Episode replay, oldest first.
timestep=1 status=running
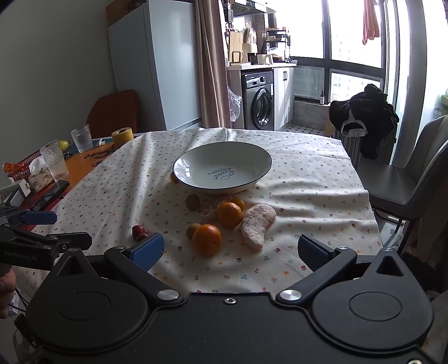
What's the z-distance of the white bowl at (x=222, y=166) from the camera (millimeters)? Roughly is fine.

486 mm

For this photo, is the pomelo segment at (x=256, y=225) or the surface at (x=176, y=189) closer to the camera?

the pomelo segment at (x=256, y=225)

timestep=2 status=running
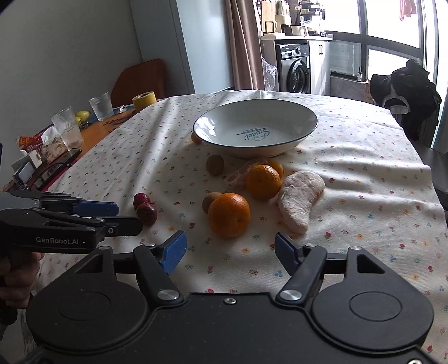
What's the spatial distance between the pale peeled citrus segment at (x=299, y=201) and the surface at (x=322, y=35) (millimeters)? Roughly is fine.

2815 mm

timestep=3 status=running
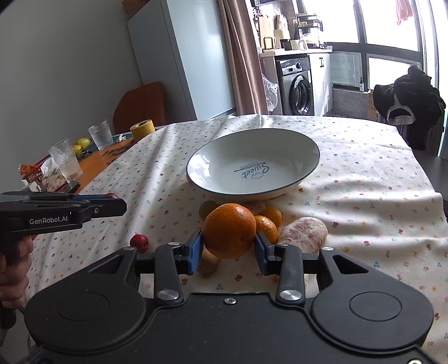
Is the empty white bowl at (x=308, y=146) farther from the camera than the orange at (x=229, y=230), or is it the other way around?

the empty white bowl

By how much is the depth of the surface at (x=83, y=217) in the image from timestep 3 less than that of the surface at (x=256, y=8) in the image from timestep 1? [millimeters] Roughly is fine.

1546 mm

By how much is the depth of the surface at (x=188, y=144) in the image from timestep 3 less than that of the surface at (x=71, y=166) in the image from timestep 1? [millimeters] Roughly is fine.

95 mm

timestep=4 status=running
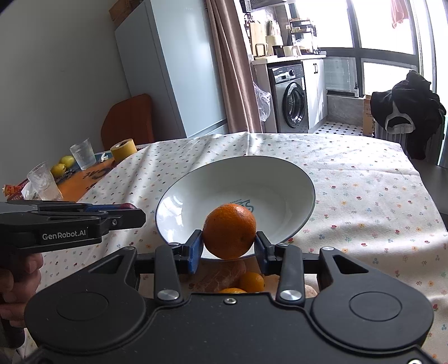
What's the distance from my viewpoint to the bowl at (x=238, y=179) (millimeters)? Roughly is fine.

338 mm

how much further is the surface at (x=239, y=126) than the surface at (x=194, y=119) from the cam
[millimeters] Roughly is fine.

205 mm

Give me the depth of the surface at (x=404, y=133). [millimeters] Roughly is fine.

782 mm

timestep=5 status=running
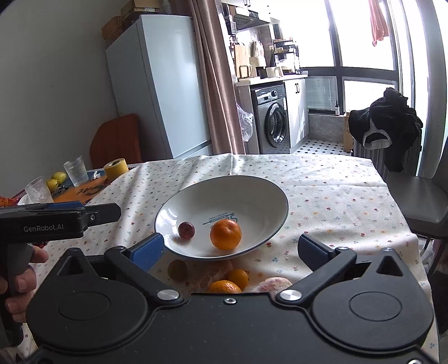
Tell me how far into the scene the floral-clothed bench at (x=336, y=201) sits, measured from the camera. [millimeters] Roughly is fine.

337 mm

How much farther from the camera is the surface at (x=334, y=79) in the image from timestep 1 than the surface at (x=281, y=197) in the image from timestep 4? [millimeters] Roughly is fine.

2053 mm

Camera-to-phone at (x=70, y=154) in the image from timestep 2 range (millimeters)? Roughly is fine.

466 mm

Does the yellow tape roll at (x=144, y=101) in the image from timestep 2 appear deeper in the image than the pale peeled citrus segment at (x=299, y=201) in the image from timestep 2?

yep

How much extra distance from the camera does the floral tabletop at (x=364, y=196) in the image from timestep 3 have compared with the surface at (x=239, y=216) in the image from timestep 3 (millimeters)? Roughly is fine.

111 mm

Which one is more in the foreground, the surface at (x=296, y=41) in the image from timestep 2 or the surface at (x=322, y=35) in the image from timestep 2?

the surface at (x=296, y=41) in the image from timestep 2

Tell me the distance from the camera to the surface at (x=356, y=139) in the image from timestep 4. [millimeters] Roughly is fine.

415 mm

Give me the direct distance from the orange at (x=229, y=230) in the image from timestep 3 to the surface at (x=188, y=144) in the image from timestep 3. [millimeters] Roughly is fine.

423 mm

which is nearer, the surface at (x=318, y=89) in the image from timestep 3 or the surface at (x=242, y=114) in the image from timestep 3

the surface at (x=242, y=114) in the image from timestep 3

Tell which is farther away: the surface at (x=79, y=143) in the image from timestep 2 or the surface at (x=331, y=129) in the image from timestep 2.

the surface at (x=79, y=143) in the image from timestep 2

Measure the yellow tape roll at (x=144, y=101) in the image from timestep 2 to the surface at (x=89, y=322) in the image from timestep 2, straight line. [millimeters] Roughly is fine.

700 mm

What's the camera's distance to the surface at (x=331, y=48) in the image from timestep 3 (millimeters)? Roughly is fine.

2053 mm

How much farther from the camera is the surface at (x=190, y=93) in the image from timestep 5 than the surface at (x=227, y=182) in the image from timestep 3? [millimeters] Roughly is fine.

843 mm

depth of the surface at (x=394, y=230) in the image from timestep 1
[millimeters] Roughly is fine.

1105 mm

